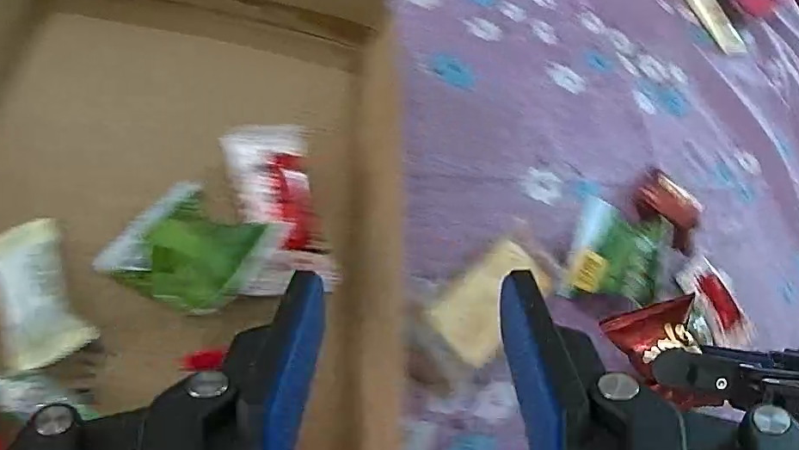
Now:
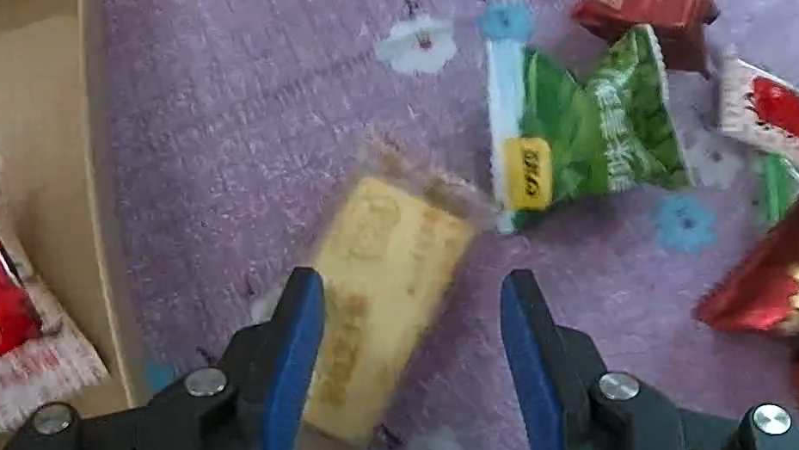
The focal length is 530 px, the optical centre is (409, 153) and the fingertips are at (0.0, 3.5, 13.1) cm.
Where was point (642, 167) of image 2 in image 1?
[643, 285]
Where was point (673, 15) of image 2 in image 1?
[680, 217]
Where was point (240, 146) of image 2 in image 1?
[438, 198]
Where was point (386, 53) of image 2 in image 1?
[524, 183]
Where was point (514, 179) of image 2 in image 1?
[581, 268]
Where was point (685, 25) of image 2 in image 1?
[684, 225]
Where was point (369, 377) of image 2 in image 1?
[488, 336]
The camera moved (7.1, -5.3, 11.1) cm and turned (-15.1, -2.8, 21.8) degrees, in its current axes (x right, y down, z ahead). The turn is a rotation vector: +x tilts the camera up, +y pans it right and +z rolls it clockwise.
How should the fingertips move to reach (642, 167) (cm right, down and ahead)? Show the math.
Match in image 1: (643, 285)
Lens distortion: large, but it mostly cancels out here
Without the rotation = (643, 285) rotated by (15.1, 2.8, -21.8) degrees = (679, 45)
Disparity in y = 45 − 167 = -122 px
Pixels from centre = 45 − 153 = -108 px
Depth = (focal length × move down − pixels from centre × move ahead) ÷ disparity = (530 × (-5.3) − (-108) × 11.1) ÷ (-122) = (-2809 − (-1198.8)) ÷ (-122) = -1610.2 ÷ (-122) = 13.2 cm
Right of the camera ≈ 6.2 cm
Down from the camera ≈ 0.4 cm
Offset = (right, down, depth) − fingertips = (6.2, 0.4, 13.2) − (0.0, 3.5, 13.1) = (6.2, -3.1, 0.1) cm
Between the fingers? no
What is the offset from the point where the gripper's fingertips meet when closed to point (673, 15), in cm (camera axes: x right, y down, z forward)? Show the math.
Match in image 1: (680, 217)
Lens distortion: too large to triangulate
Depth by eye ≈ 14.7 cm
Right of the camera ≈ 8.3 cm
Down from the camera ≈ -4.3 cm
Offset = (right, down, depth) − fingertips = (8.3, -4.3, 14.7) − (0.0, 3.5, 13.1) = (8.3, -7.8, 1.6) cm
Between the fingers? no
